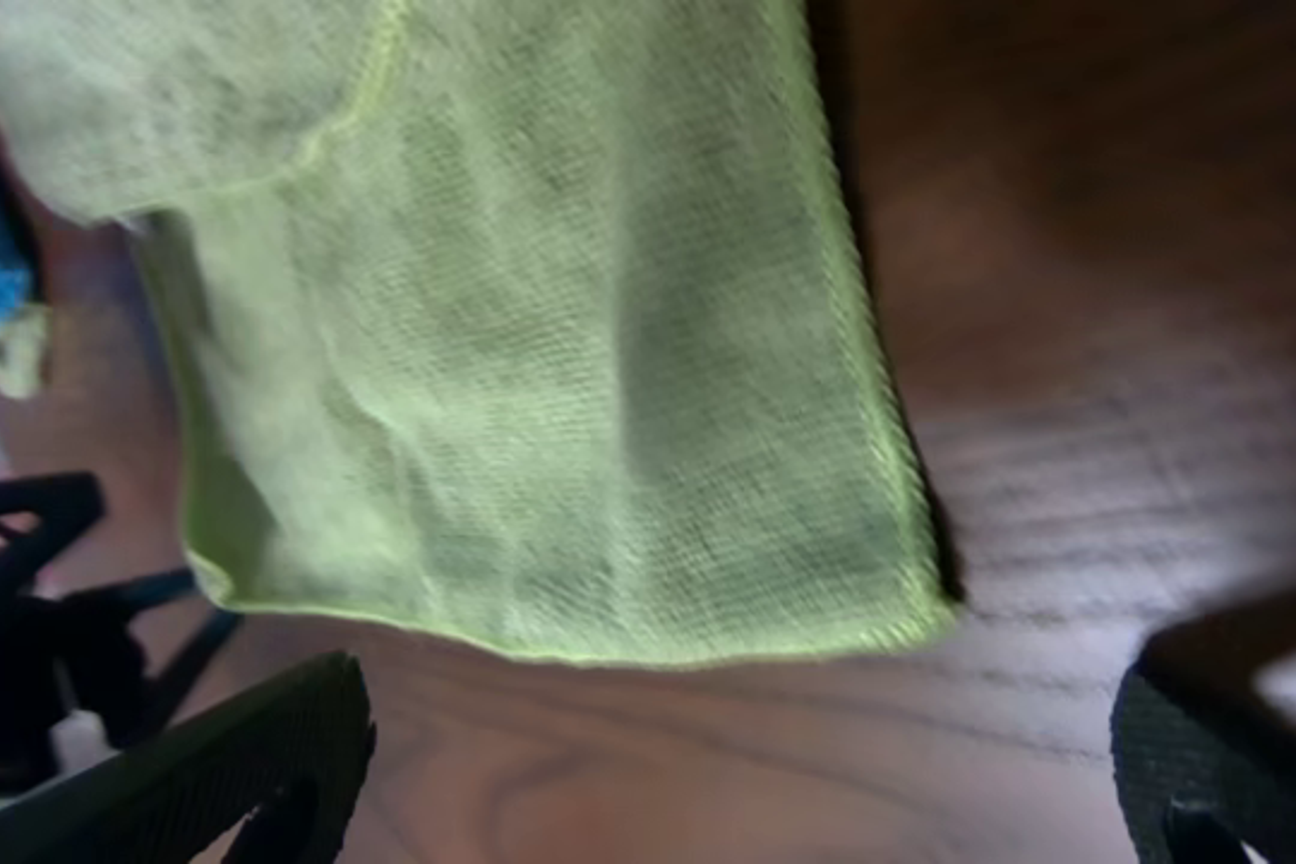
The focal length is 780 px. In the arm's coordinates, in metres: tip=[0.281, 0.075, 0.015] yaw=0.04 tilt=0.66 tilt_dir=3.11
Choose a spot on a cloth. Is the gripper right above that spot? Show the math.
Cloth: at (543, 433)
Where the gripper would land: (846, 613)
Gap right in the picture ≈ -0.070 m
Gap up in the picture ≈ 0.011 m
Picture right, in the arm's axes = (cos(yaw), sin(yaw)) = (cos(0.04), sin(0.04)) = (0.999, 0.040)
Picture up, in the arm's axes = (-sin(yaw), cos(yaw)) = (-0.040, 0.999)
Move = gap right * picture right + gap up * picture up = -0.070 * (0.999, 0.040) + 0.011 * (-0.040, 0.999) = (-0.070, 0.008) m
Goal = tip + move = (0.281, 0.075) + (-0.070, 0.008) = (0.211, 0.083) m
Distance to move = sqrt((-0.070)^2 + 0.008^2) = 0.070 m
Lined up (within 0.02 m)? 0.070 >= 0.02, so no
